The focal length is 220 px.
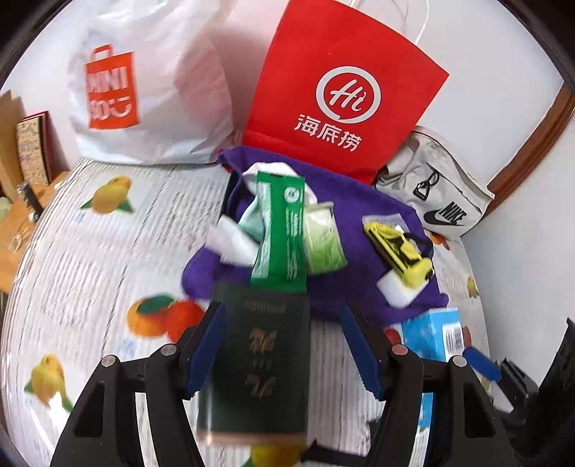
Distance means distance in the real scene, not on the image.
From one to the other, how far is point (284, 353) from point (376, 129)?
30.0cm

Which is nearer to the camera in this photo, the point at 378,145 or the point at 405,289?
the point at 405,289

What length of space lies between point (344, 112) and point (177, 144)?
0.22 m

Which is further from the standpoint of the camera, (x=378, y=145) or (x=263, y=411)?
(x=378, y=145)

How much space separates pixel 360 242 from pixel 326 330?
143mm

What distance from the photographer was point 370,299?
263 mm

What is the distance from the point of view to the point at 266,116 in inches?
10.35

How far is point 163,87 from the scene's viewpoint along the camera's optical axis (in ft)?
0.47

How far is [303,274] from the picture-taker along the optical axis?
0.723 ft

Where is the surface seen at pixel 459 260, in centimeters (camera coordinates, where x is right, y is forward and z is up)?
(44.7, 43.3, -2.8)

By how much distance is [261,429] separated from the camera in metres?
0.11

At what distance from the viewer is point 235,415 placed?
4.34 inches

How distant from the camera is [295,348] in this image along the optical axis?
14.7cm

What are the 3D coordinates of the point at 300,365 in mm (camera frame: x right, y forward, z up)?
(12, 142, -83)

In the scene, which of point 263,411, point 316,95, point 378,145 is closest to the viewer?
point 263,411

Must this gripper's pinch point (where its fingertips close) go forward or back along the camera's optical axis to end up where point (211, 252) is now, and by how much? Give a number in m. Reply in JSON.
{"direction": "forward", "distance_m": 0.056}

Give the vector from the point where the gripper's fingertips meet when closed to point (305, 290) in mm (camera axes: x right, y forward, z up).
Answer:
(21, 85, -6)

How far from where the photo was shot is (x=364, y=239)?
314mm

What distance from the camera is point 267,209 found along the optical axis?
0.22 m

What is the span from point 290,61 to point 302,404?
1.107ft

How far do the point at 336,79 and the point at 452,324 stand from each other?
1.153ft

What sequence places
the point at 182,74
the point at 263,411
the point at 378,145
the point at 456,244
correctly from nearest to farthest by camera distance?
the point at 263,411 → the point at 182,74 → the point at 378,145 → the point at 456,244

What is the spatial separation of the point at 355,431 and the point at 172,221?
320mm

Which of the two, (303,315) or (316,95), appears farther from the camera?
(316,95)

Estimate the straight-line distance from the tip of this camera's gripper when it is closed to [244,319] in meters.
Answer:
0.03

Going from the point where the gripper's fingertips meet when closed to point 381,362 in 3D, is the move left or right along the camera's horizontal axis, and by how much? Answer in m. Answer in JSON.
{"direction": "right", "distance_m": 0.036}

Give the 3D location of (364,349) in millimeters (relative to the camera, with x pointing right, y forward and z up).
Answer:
(33, 79, -41)
